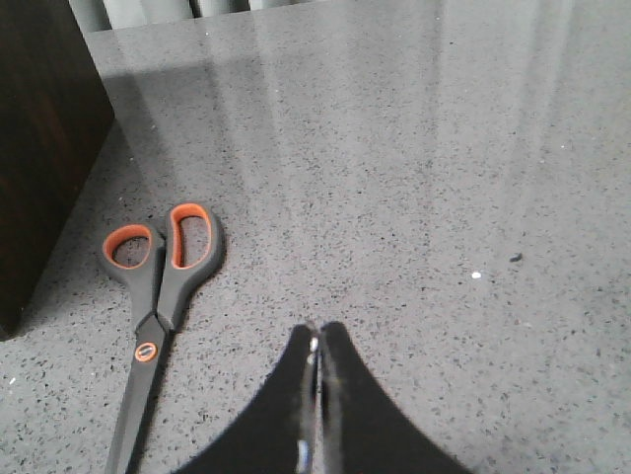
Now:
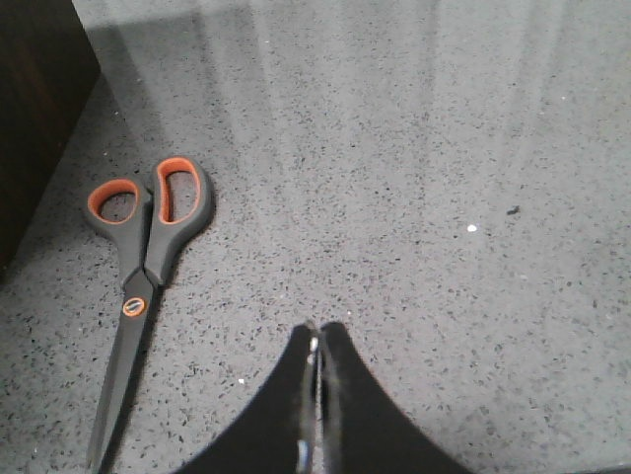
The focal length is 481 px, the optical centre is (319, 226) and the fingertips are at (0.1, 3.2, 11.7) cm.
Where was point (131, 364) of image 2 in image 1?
[142, 410]
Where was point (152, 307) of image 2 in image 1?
[163, 352]
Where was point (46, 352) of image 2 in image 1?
[59, 396]
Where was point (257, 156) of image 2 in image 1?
[267, 202]
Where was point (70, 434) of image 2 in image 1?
out of view
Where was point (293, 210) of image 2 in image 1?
[301, 255]
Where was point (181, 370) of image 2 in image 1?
[191, 417]
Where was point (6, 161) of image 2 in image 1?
[26, 207]
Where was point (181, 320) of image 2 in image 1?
[192, 365]
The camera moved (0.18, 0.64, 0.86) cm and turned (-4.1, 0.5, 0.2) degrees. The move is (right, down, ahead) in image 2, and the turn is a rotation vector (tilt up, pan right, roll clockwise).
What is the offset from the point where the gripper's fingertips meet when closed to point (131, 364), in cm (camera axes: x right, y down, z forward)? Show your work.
Same point in image 1: (142, 410)
Lens distortion: small
Without the rotation = (142, 410) rotated by (4.1, -0.5, -0.2) degrees = (142, 373)
Parallax in x = 142 - 131 = 11 px
Pixels from centre = 142 - 319 = -177 px
Depth = (focal length * move right - pixels from centre * move ahead) / parallax = (481 * 0.18 - (-177) * 0.86) / 11 = (86.58 - (-152.22)) / 11 = 238.8 / 11 = 21.7 cm
Right of the camera = (x - centre x) * depth / focal length = (131 - 319) * 21.7 / 481 = -8.5 cm
Down from the camera = (y - centre y) * depth / focal length = (364 - 226) * 21.7 / 481 = 6.2 cm
Offset = (right, down, depth) - fingertips = (-8.5, 6.2, 21.7) - (0.1, 3.2, 11.7) = (-8.6, 3.0, 10.0) cm
Would the fingertips close on that exact spot? no
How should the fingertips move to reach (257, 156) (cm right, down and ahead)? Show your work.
Same point in image 1: (267, 202)
Lens distortion: small
Without the rotation = (267, 202) rotated by (4.1, -0.5, -0.2) degrees = (262, 167)
Parallax in y = 167 - 156 = 11 px
Pixels from centre = 167 - 226 = -59 px
Depth = (focal length * move down - pixels from centre * move ahead) / parallax = (481 * 0.64 - (-59) * 0.86) / 11 = (307.84 - (-50.74)) / 11 = 358.58 / 11 = 32.6 cm
Right of the camera = (x - centre x) * depth / focal length = (257 - 319) * 32.6 / 481 = -4.2 cm
Down from the camera = (y - centre y) * depth / focal length = (156 - 226) * 32.6 / 481 = -4.7 cm
Offset = (right, down, depth) - fingertips = (-4.2, -4.7, 32.6) - (0.1, 3.2, 11.7) = (-4.3, -7.9, 20.9) cm
Would the fingertips close on that exact spot? no
